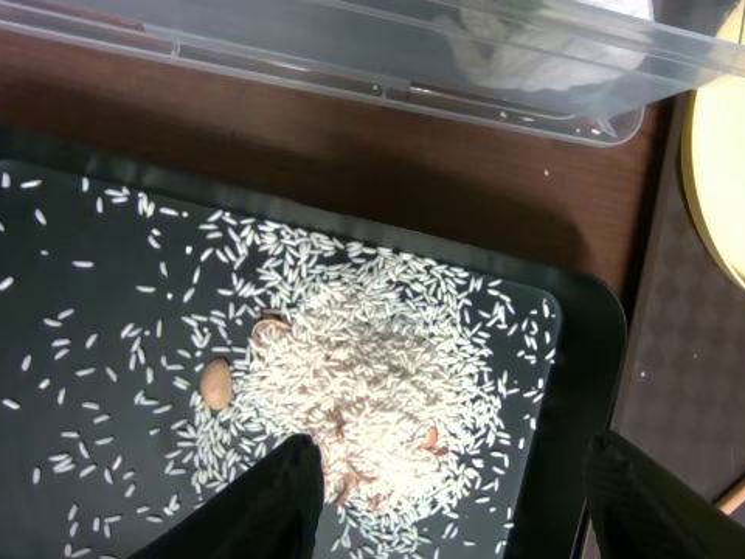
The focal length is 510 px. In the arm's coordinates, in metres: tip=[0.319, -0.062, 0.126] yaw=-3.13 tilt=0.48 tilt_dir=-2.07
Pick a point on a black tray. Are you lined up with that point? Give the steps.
Black tray: pixel (576, 410)
Spot straight below the gripper: (374, 345)
Offset right in the image ~ 0.093 m
Offset up in the image ~ -0.032 m
Image right, in the arm's axes = (cos(yaw), sin(yaw)) = (cos(-3.13), sin(-3.13)) = (-1.000, -0.012)
Image up, in the arm's axes = (-sin(yaw), cos(yaw)) = (0.012, -1.000)
Move = offset right * image right + offset up * image up = 0.093 * (-1.000, -0.012) + (-0.032) * (0.012, -1.000) = (-0.093, 0.031) m
Target = tip + move = (0.319, -0.062) + (-0.093, 0.031) = (0.226, -0.031) m
Length of the move = sqrt((-0.093)**2 + 0.031**2) = 0.098 m
Lined up (within 0.02 m)? 0.098 >= 0.02, so no
